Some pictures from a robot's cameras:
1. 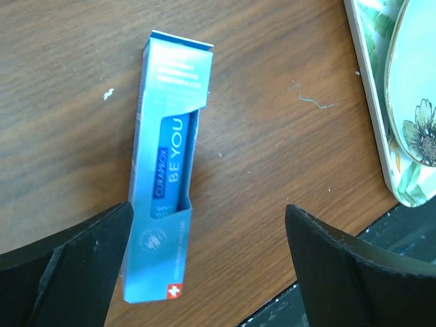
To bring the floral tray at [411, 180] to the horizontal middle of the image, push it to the left.
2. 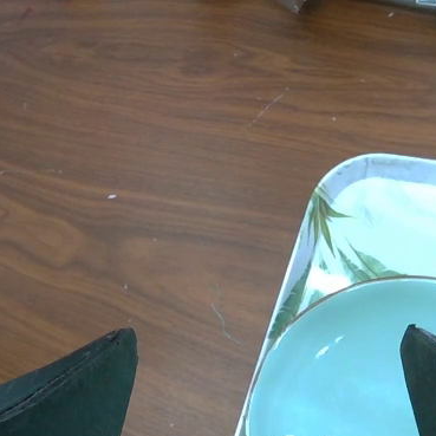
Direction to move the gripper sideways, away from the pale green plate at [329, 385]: left.
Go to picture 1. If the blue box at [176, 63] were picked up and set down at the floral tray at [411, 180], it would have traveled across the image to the right.
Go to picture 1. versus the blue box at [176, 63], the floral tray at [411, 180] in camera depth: farther
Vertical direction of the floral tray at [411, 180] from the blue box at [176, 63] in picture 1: down
